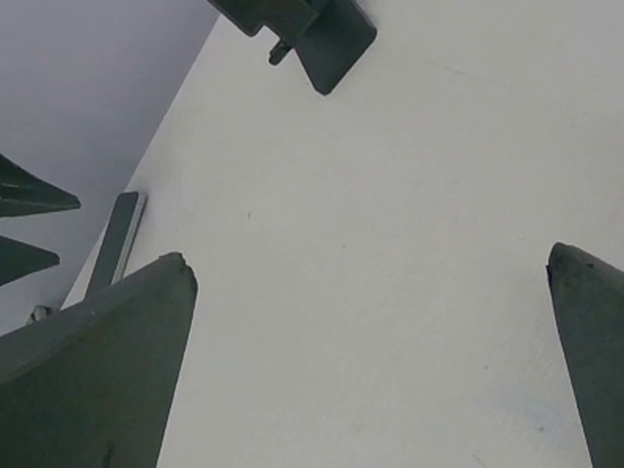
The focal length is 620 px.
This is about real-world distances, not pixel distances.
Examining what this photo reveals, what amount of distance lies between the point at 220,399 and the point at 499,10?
343 mm

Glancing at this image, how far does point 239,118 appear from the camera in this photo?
1.998 ft

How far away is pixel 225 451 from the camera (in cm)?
45.2

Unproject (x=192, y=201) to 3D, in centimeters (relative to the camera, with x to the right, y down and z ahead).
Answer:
(-11.8, -3.3, 62.6)

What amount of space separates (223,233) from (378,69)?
203 millimetres

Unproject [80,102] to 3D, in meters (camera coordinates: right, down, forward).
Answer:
(-0.285, -0.164, 0.783)

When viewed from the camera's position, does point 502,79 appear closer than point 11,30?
Yes

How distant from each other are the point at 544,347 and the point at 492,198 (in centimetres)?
9.1

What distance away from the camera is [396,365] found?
1.160 feet

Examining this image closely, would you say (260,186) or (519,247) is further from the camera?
(260,186)

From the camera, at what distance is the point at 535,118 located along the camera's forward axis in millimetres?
331

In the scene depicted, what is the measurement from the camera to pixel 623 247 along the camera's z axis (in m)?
0.269

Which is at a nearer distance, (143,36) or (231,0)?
(231,0)

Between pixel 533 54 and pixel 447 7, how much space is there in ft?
0.326

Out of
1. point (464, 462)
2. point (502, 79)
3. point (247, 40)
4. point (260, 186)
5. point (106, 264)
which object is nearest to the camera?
point (464, 462)

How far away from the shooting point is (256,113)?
58.6 cm

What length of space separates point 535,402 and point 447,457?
0.185 feet

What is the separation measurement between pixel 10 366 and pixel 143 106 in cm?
77.5

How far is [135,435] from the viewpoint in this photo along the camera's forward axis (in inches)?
4.73

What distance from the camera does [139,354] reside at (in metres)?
0.121

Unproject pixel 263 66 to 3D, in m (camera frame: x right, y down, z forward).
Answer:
(-0.048, -0.167, 0.608)

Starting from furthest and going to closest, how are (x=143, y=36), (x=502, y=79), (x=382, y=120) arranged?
(x=143, y=36)
(x=382, y=120)
(x=502, y=79)

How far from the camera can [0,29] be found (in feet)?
2.338
